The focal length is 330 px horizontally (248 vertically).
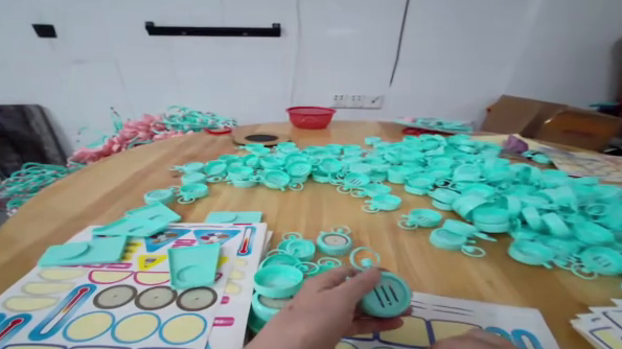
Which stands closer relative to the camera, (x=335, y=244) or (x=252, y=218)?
(x=335, y=244)

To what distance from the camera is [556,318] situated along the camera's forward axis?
0.315m

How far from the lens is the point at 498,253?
428mm

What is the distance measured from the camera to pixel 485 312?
0.316m

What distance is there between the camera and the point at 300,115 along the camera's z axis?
3.697 ft

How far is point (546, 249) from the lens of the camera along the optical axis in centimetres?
43.3

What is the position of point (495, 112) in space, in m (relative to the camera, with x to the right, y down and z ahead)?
(0.879, -0.384, 1.683)

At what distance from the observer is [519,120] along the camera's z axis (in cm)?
144.5

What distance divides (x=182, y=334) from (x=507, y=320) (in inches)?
12.06

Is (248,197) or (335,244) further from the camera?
(248,197)

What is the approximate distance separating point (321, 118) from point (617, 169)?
0.799 meters

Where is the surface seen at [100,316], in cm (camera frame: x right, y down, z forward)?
(-18.5, 16.4, 25.9)

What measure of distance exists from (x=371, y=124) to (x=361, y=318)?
3.409ft

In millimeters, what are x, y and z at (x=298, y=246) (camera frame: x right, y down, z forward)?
(-14, 111, 367)

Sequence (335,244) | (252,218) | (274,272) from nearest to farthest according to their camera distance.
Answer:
1. (274,272)
2. (335,244)
3. (252,218)

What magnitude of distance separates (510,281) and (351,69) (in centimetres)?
146.1

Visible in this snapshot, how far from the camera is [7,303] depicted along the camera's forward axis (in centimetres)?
27.1

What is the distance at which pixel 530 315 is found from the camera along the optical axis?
1.036 feet

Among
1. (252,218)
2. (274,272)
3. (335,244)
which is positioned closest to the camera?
(274,272)

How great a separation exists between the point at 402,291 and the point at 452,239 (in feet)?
0.705

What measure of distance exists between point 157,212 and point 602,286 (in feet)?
1.947

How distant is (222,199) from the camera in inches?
22.08

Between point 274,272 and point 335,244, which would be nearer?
point 274,272
